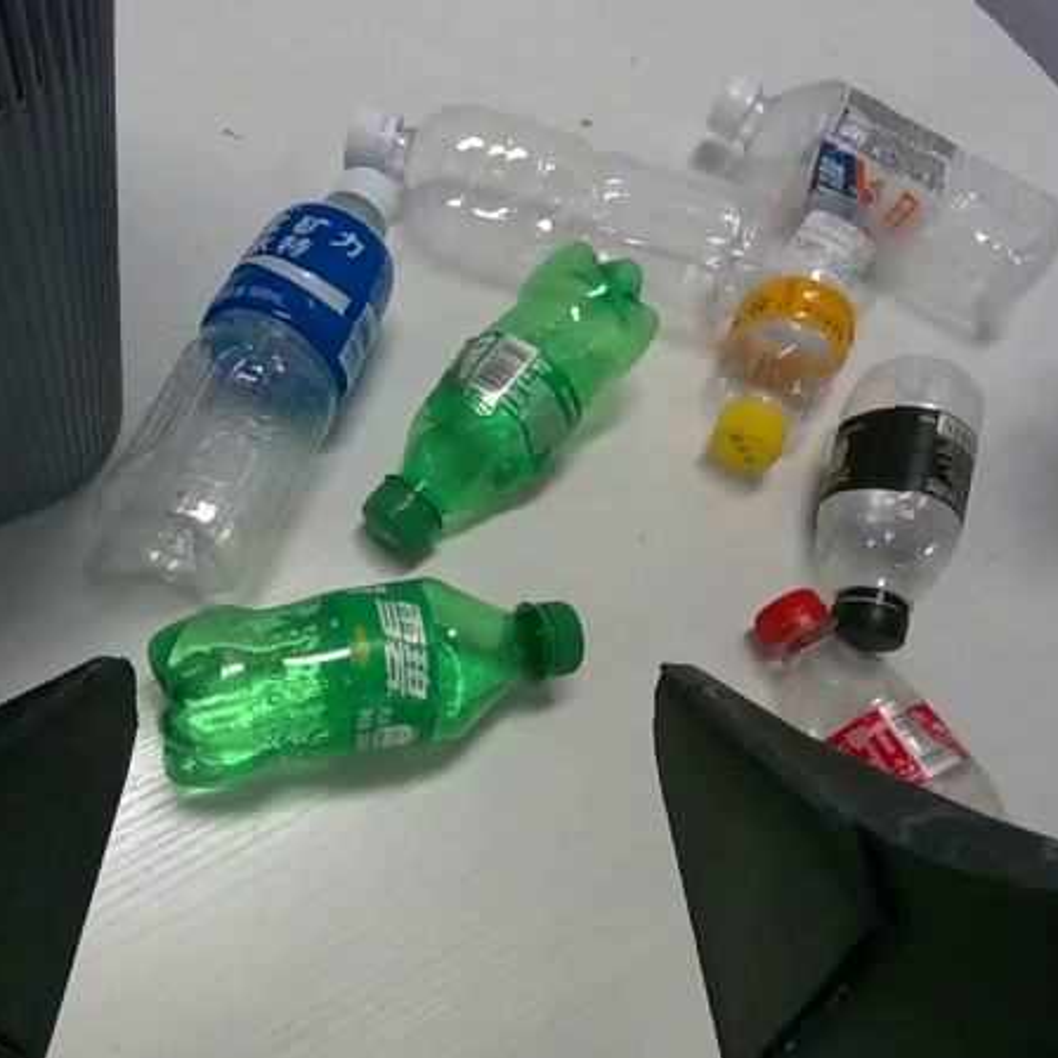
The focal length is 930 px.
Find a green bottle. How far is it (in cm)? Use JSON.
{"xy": [513, 395], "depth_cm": 37.2}
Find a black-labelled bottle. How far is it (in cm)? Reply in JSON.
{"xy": [896, 494], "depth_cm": 39.8}
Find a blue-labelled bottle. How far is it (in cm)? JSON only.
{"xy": [197, 497], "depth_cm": 36.2}
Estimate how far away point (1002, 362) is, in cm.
52.9
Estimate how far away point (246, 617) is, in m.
0.32
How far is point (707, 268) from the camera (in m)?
0.48
